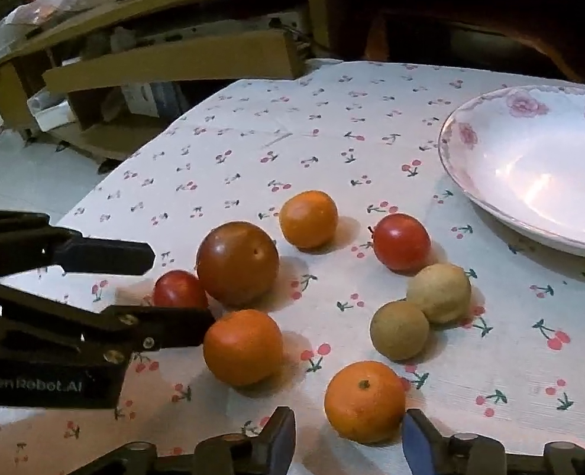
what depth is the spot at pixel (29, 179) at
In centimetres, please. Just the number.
123.6
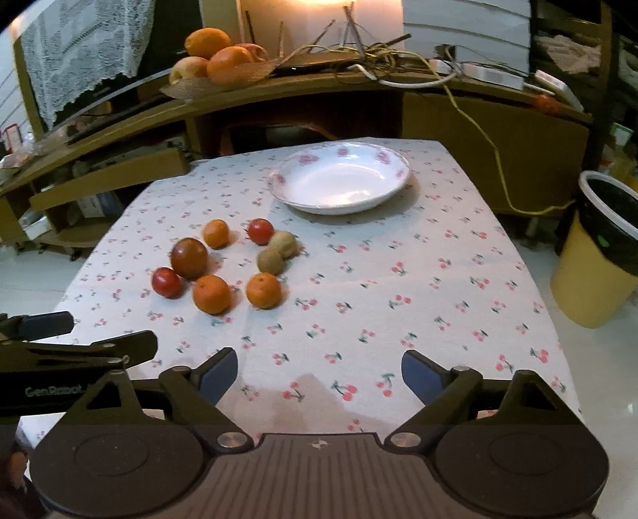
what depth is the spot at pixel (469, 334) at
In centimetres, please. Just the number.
21.1
